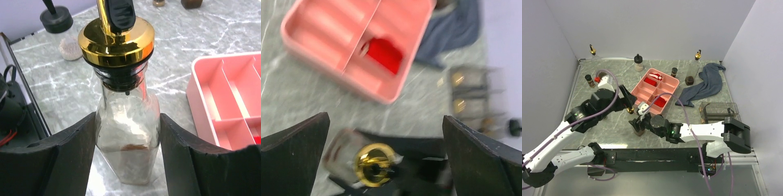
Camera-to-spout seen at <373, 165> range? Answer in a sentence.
The spout seen at <373, 165> sits 6.8 inches from the camera.
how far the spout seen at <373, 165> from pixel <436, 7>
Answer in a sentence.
Between the spout seen at <373, 165> and pixel <436, 7>, the distance is 21.7 inches.
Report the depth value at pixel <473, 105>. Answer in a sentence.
In this image, the depth of pixel <473, 105> is roughly 27.2 inches.
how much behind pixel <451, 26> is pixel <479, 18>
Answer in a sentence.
With pixel <451, 26> set to zero depth, pixel <479, 18> sits at 3.8 inches.
